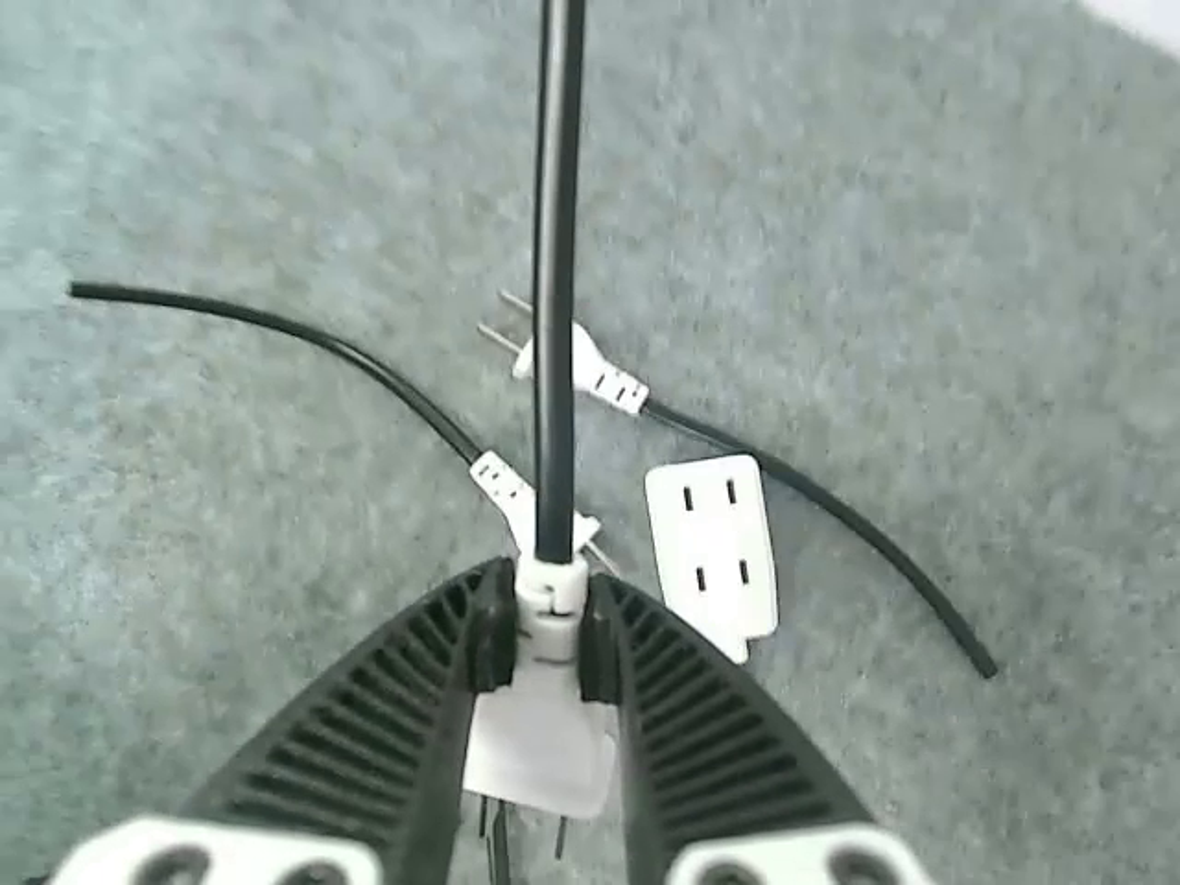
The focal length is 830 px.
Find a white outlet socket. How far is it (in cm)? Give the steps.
Position in the image: (710, 550)
Endpoints: (657, 570), (771, 553)
Size in the image = √((771 - 657)² + (570 - 553)²) = 115 px
Actual size ≈ 3.2 cm
Depth = focal length × actual size / size in the image = 830 × 3.2 / 115 = 23.1 cm
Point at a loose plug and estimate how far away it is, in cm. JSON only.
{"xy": [493, 476], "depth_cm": 23.8}
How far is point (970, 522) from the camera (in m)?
0.248
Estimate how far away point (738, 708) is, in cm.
9.7
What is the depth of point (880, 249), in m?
0.259
